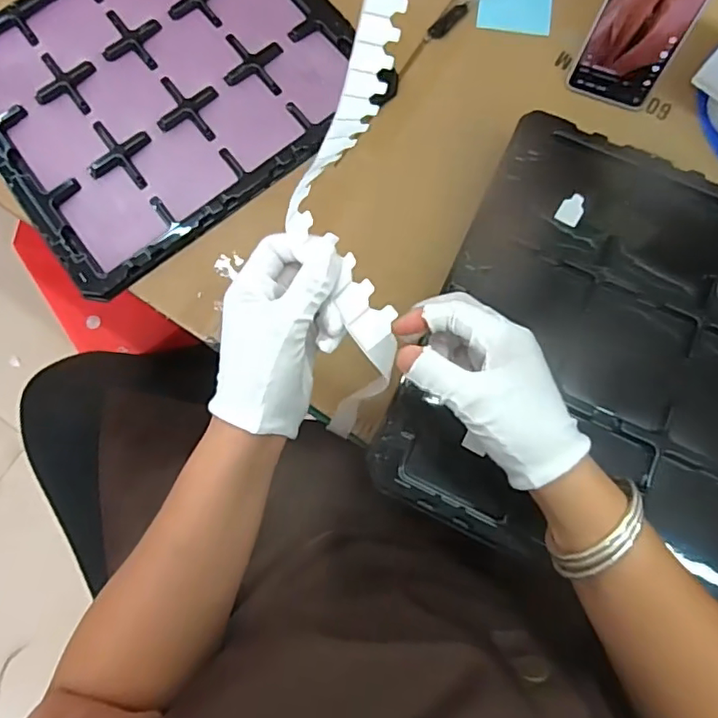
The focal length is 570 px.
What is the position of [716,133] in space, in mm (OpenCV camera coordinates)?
(346, -221, 543)

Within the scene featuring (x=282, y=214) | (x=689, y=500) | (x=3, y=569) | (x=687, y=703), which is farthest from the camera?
(x=3, y=569)

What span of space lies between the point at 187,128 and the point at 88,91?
11.6 cm

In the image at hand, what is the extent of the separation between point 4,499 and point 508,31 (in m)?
1.33

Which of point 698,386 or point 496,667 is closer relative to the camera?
point 496,667

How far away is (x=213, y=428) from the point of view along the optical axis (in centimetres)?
35.3

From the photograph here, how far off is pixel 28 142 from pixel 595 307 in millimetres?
557

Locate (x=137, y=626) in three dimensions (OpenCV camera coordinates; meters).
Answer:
(-0.132, 0.155, 0.352)

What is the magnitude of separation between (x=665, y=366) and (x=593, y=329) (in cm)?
5.7

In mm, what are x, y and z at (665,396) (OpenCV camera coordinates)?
(230, 25, 442)

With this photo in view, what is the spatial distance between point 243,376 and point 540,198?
0.954 feet

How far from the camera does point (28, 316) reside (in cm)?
135.2

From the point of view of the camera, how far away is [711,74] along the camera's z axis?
1.616 ft

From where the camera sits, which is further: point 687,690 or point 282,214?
point 282,214

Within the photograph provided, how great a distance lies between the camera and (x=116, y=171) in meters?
0.54

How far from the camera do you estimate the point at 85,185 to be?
1.769 ft

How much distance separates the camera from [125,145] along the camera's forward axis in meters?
0.54

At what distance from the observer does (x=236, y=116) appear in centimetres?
55.2

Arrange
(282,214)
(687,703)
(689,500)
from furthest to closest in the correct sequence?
(282,214) > (689,500) > (687,703)

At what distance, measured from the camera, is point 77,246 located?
0.53m

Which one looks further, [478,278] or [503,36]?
[503,36]

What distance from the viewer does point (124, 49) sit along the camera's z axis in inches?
22.11

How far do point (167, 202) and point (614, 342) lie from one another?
41.9 cm
